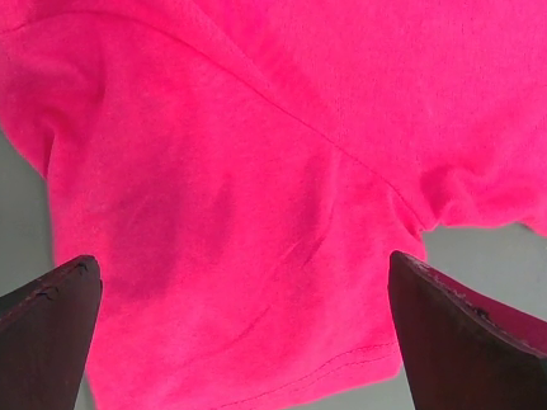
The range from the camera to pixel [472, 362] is 95 mm.
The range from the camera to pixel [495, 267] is 263 mm.
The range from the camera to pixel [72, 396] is 122 mm.
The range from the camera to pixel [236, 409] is 222 mm.
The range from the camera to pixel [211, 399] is 216 mm.
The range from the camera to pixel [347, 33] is 216 mm.
